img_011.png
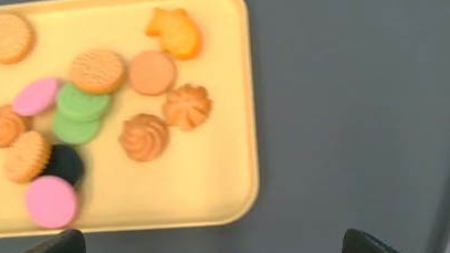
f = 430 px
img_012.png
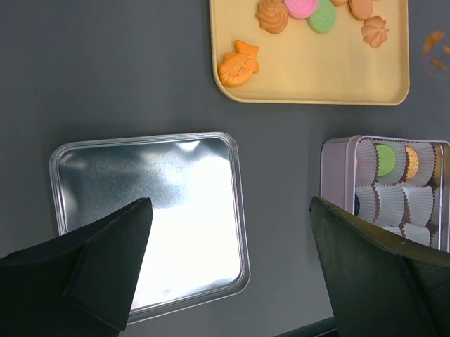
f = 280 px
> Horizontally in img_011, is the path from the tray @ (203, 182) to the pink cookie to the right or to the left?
left
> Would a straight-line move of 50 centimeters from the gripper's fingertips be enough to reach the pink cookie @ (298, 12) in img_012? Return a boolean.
true
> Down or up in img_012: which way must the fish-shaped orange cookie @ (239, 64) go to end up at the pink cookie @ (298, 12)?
up
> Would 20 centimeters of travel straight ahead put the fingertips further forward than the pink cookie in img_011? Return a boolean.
true
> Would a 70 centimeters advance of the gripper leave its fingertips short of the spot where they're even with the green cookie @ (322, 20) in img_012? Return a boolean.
false
